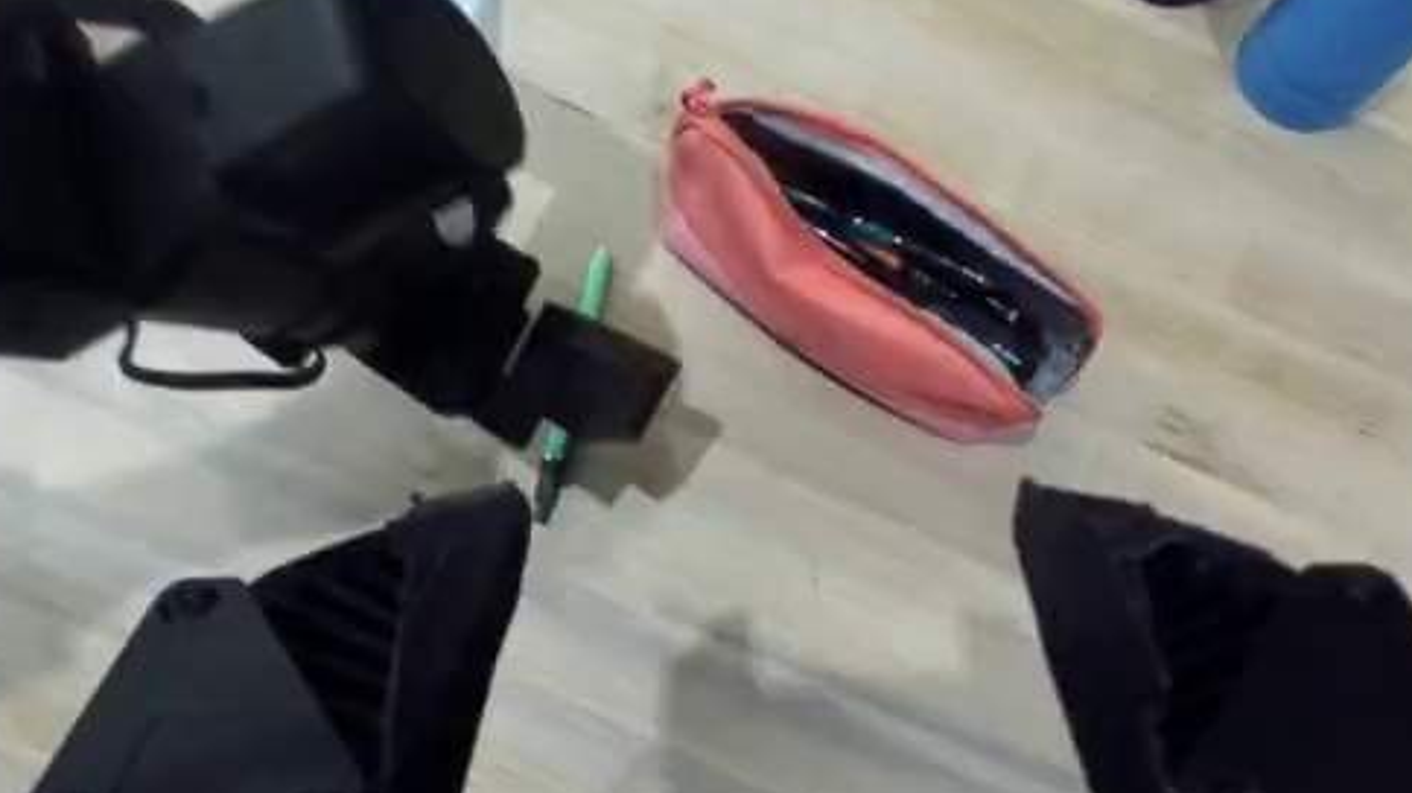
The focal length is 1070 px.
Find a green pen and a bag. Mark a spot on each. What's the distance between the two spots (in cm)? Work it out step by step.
Green pen: pixel (555, 459), depth ~ 53.4 cm
Bag: pixel (859, 260), depth ~ 50.9 cm
Offset in the image plane ~ 17.7 cm
Depth offset = 53.4 - 50.9 = 2.5 cm
Straight-line distance = sqrt(offset in the image plane**2 + depth offset**2) = sqrt(17.7**2 + 2.5**2) = 17.9 cm
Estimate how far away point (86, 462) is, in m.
0.530
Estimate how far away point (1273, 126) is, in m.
0.599
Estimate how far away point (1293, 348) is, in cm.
57.5
